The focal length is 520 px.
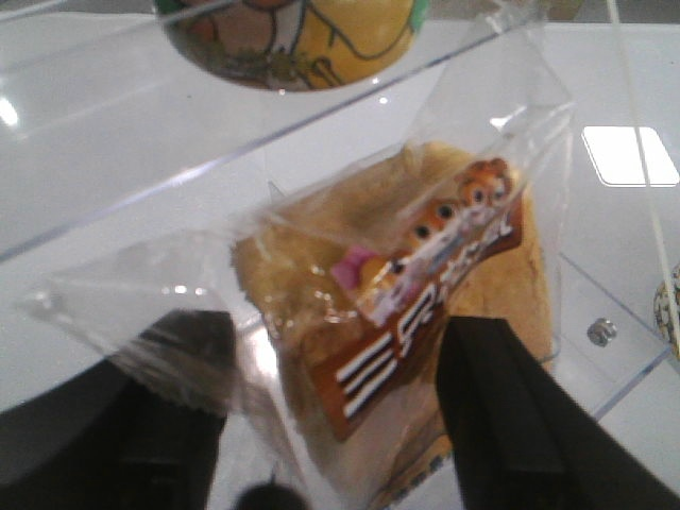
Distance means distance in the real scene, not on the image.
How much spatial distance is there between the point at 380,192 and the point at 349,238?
0.024 meters

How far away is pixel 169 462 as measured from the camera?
73 millimetres

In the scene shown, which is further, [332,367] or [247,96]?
[247,96]

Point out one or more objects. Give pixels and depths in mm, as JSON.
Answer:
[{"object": "bread", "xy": [404, 318], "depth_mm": 100}]

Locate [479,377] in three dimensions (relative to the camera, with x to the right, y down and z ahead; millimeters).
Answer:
(24, 25, 90)

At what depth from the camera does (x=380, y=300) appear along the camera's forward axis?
0.095 meters

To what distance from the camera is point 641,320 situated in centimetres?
30.7

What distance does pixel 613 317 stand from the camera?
0.307 metres

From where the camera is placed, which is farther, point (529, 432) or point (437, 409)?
point (437, 409)

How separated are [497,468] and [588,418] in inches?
0.70

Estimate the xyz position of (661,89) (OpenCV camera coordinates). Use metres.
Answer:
(0.272, -0.120, 0.445)

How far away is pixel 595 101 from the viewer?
43.2 centimetres

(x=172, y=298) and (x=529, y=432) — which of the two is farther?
(x=172, y=298)

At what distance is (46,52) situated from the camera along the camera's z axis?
0.440 meters

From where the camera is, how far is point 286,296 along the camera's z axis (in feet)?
0.313

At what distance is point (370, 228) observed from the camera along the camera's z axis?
0.350 feet

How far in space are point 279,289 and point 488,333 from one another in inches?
1.66
